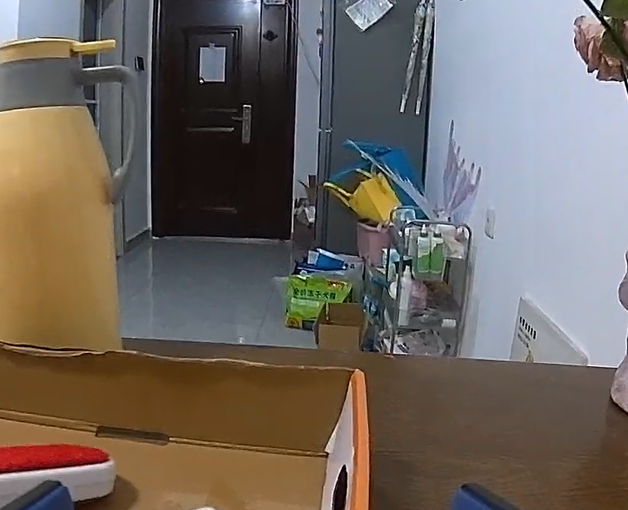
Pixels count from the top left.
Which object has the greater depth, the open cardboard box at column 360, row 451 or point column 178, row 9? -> point column 178, row 9
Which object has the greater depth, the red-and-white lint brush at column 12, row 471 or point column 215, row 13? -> point column 215, row 13
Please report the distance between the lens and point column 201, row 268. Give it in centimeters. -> 402.7 cm
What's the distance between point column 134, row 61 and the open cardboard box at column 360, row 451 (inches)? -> 176.5 in
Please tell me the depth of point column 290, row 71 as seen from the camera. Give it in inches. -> 179.0 in
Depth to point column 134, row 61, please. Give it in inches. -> 166.0 in
